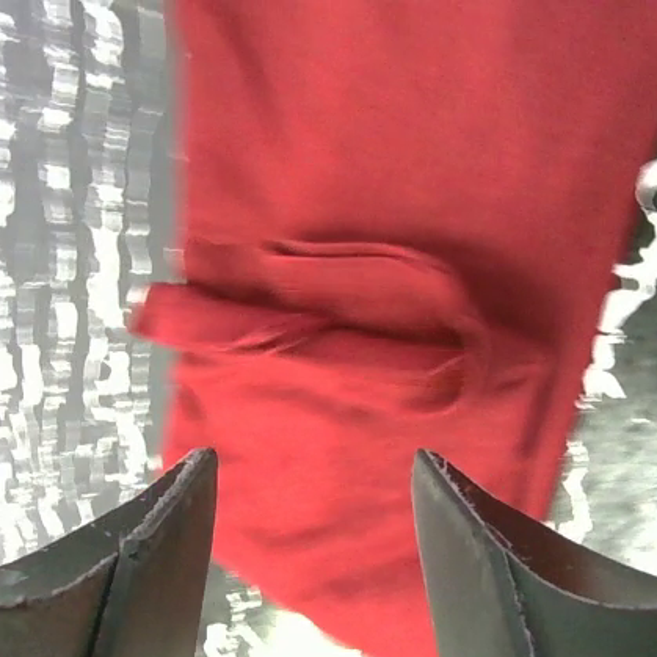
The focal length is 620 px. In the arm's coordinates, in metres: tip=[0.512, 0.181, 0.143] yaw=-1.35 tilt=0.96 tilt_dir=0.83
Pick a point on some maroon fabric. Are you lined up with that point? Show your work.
Maroon fabric: at (410, 171)
Spot straight below the gripper: (512, 397)
Gap right in the picture ≈ -0.040 m
Gap up in the picture ≈ 0.090 m
Picture right, in the arm's axes = (cos(yaw), sin(yaw)) = (cos(-1.35), sin(-1.35)) = (0.219, -0.976)
Picture up, in the arm's axes = (-sin(yaw), cos(yaw)) = (0.976, 0.219)
Move = gap right * picture right + gap up * picture up = -0.040 * (0.219, -0.976) + 0.090 * (0.976, 0.219) = (0.079, 0.059) m
New position = tip + move = (0.512, 0.181) + (0.079, 0.059) = (0.591, 0.240) m
Distance to move = sqrt(0.079^2 + 0.059^2) = 0.099 m
Lined up (within 0.02 m)? 0.099 >= 0.02, so no
